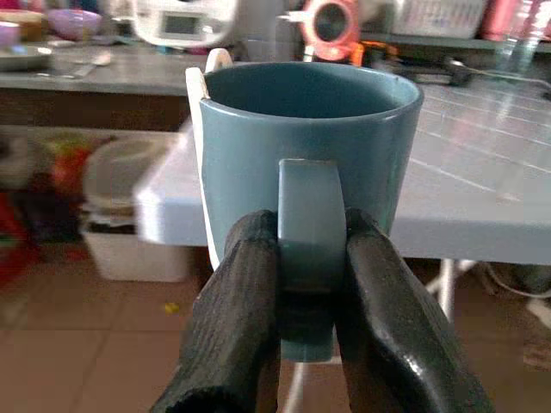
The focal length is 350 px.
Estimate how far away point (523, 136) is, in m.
0.464
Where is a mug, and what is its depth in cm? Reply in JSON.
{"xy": [303, 141], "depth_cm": 8.9}
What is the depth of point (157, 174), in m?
0.288
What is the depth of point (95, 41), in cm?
99.6
